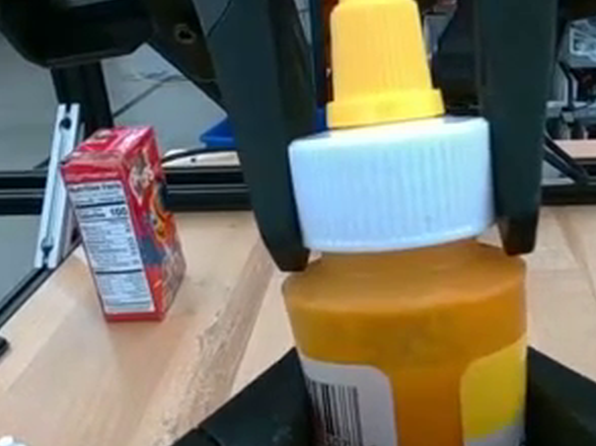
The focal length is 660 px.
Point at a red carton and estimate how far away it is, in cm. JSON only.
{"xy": [112, 173], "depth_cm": 40.8}
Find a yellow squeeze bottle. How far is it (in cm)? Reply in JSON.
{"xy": [406, 303], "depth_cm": 7.9}
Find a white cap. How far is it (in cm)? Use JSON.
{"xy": [392, 183], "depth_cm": 7.9}
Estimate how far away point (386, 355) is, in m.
0.080
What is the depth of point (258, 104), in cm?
9.4
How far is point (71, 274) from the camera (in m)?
0.532
